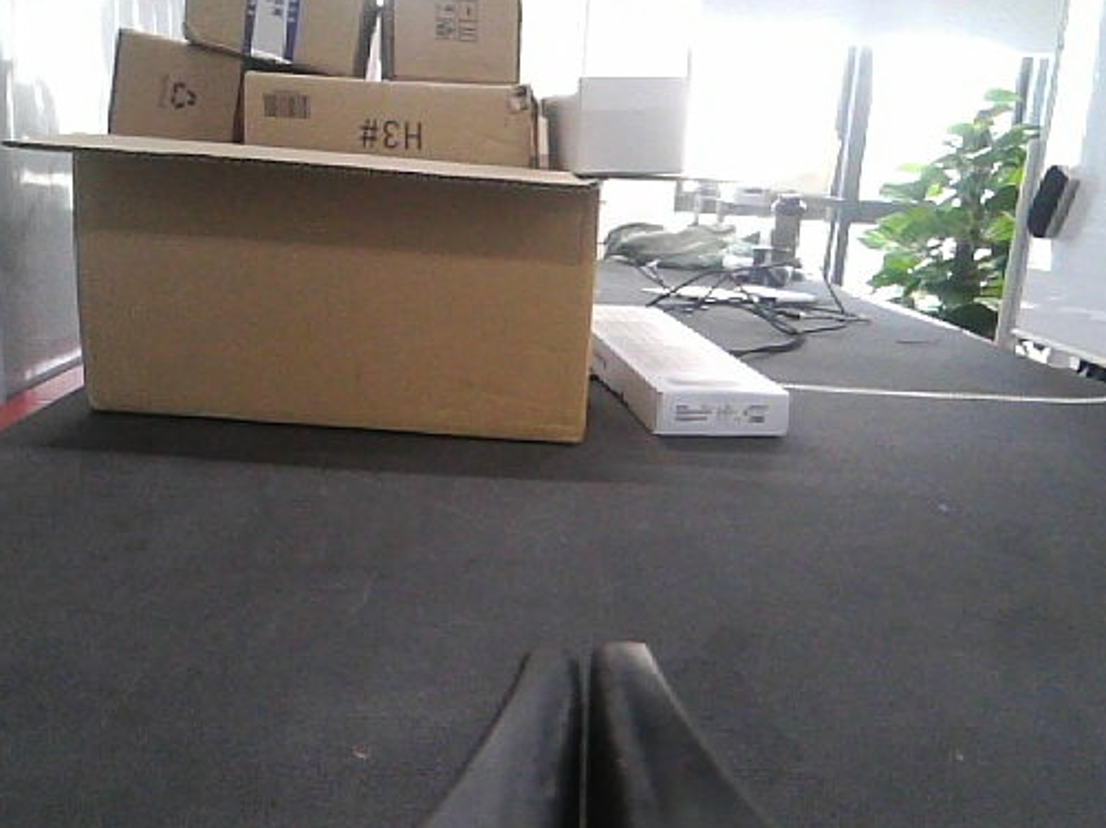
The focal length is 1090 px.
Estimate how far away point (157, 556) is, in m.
0.68
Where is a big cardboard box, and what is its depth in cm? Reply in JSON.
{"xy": [261, 282], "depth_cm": 94.4}
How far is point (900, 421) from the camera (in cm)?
120.0
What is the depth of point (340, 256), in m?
0.94
